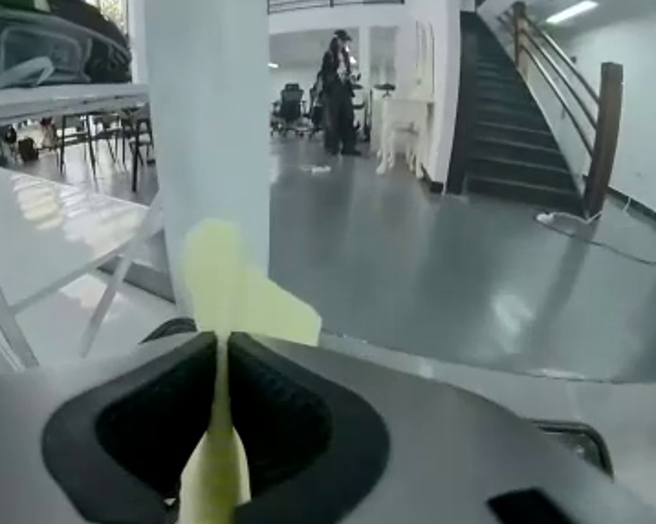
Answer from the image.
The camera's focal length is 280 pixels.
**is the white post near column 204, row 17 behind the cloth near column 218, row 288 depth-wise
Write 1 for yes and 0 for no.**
1

